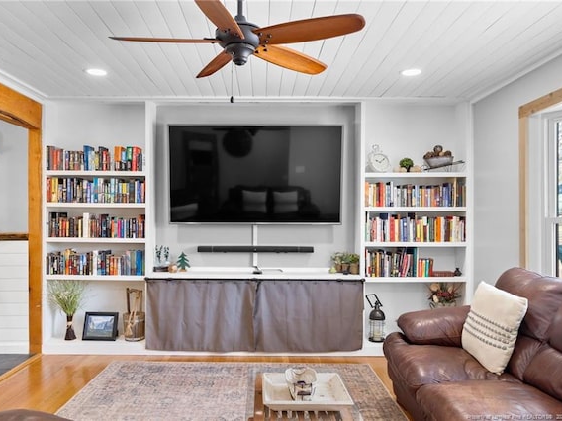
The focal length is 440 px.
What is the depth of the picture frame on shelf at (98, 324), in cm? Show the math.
Edges: (83, 326), (117, 326)
Physical span ≈ 34.4 cm
Span in pixels = 117 − 83 = 34 px
Depth = focal length × physical span ÷ span in pixels = 440 × 34.4 ÷ 34 = 445.2 cm
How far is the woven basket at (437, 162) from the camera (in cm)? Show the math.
Edges: (424, 164), (453, 160)
Physical span ≈ 28.1 cm
Span in pixels = √((453 − 424)² + (164 − 160)²) = 29 px
Depth = focal length × physical span ÷ span in pixels = 440 × 28.1 ÷ 29 = 426.3 cm
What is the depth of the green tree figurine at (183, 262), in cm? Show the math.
Edges: (182, 251), (184, 271)
Physical span ≈ 19.7 cm
Span in pixels = √((184 − 182)² + (271 − 251)²) = 20 px
Depth = focal length × physical span ÷ span in pixels = 440 × 19.7 ÷ 20 = 433.4 cm
